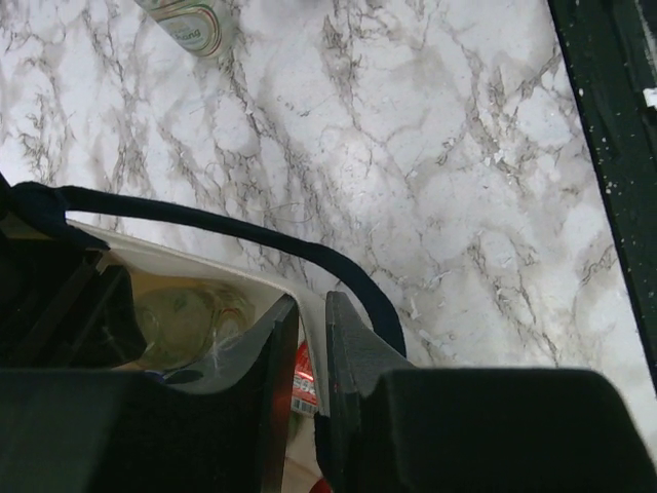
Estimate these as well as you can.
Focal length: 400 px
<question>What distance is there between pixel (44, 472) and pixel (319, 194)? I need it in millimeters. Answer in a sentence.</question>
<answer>As the crow flies, pixel (44, 472) to pixel (319, 194) is 387 mm.</answer>
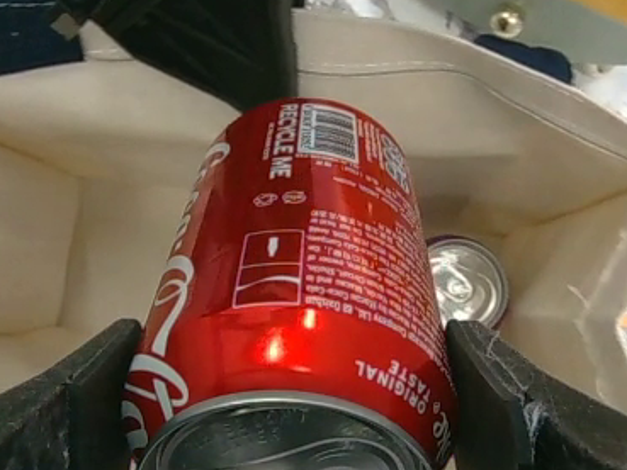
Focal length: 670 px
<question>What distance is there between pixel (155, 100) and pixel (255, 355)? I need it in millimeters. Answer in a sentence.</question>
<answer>As the crow flies, pixel (155, 100) to pixel (255, 355) is 181 mm.</answer>
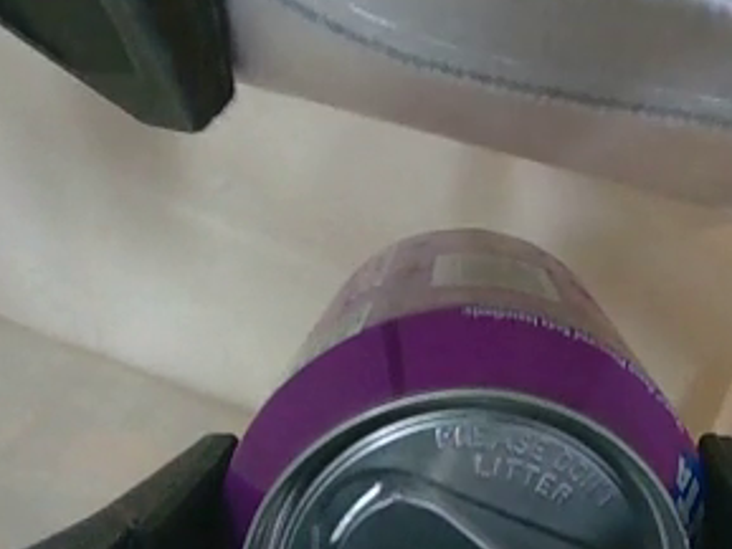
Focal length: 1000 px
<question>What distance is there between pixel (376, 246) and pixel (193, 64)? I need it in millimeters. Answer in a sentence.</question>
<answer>As the crow flies, pixel (376, 246) to pixel (193, 64) is 222 mm.</answer>
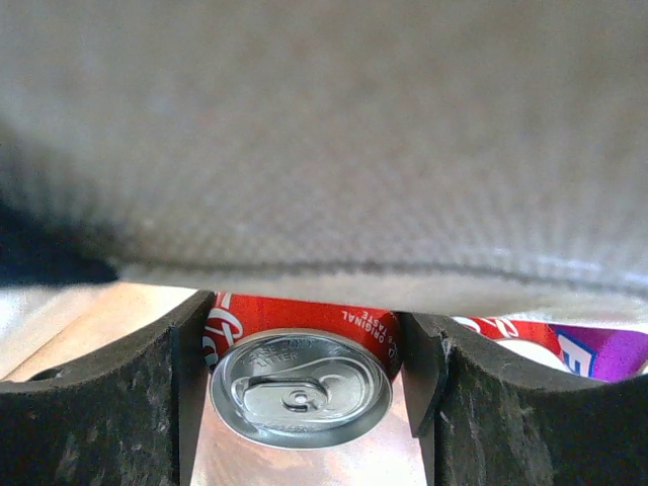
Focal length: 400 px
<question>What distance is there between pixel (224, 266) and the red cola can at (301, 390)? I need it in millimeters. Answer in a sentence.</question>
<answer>As the crow flies, pixel (224, 266) to the red cola can at (301, 390) is 55 mm.</answer>
